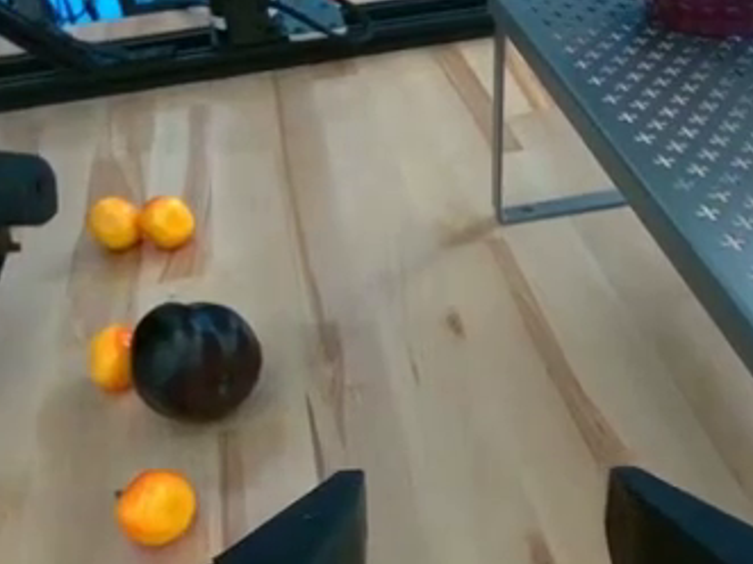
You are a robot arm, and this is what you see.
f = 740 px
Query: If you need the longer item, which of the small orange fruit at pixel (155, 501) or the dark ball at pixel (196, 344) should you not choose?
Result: The small orange fruit.
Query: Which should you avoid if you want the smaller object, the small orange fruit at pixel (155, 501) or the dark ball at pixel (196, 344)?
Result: The dark ball.
